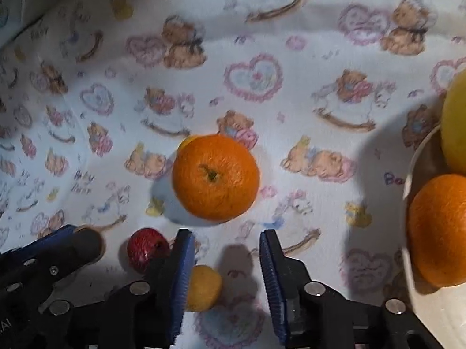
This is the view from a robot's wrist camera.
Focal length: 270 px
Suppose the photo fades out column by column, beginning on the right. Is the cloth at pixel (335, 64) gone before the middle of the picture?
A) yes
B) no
A
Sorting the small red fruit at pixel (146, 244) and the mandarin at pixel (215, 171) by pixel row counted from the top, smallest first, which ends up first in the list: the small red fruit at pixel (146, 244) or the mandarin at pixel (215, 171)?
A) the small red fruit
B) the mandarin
B
